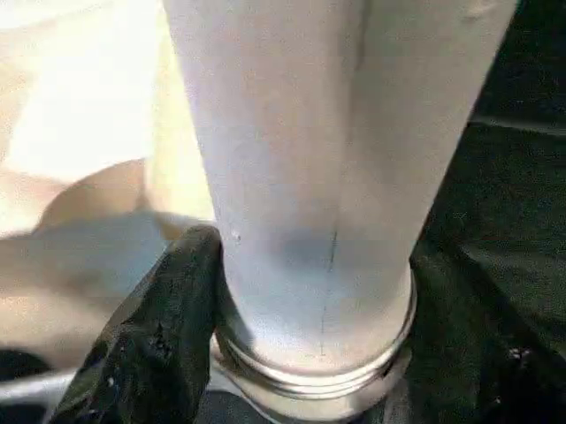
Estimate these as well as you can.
Q: How far does the camera sit from pixel x=298, y=379?
A: ~0.09 meters
Q: What's the range from the camera to pixel x=259, y=370?
A: ~0.09 meters
Q: Judging from the image, how far is pixel x=259, y=370 from pixel x=298, y=379?
A: ~0.01 meters
Q: For this image, is pixel x=335, y=384 less than 0.14 meters away from the camera?
A: yep
